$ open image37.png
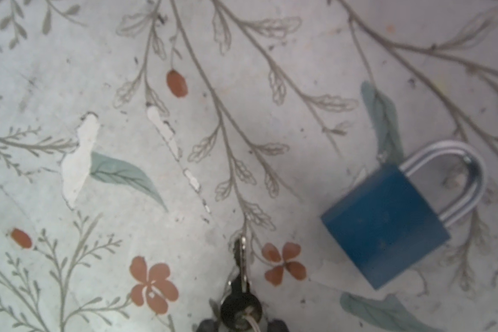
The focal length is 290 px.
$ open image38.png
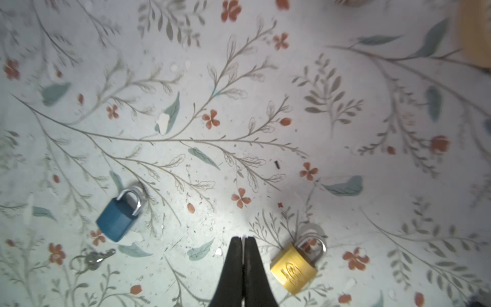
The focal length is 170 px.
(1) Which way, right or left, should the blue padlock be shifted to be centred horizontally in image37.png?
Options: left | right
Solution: left
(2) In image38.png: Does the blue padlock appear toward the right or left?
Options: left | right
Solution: left
